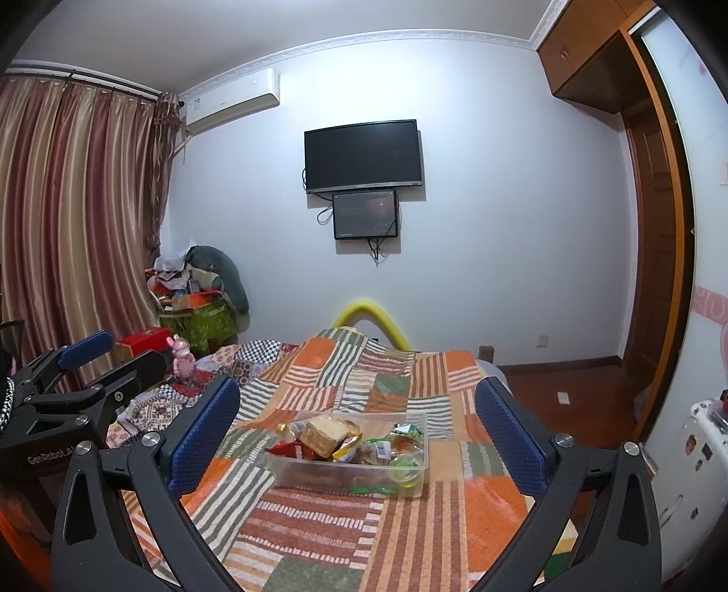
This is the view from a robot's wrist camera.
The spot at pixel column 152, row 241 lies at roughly 1.83 meters from the camera.
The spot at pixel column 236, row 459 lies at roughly 0.47 meters from the camera.
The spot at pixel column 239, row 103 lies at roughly 1.55 meters from the camera.
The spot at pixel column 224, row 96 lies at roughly 1.55 meters from the camera.
